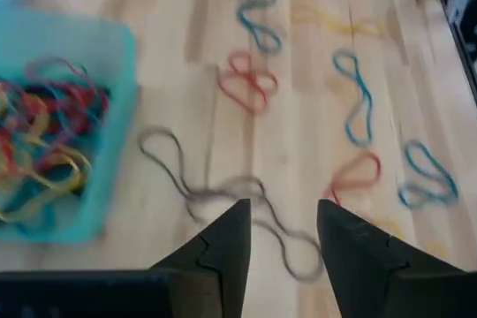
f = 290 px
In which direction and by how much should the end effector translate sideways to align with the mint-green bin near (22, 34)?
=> From here, 22.6 cm left.
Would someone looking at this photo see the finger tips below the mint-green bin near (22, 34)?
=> Yes.
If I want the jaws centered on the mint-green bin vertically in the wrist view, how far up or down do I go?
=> I'd say 7.6 cm up.
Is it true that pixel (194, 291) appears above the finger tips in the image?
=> No.
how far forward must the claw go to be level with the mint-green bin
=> 18.3 cm.
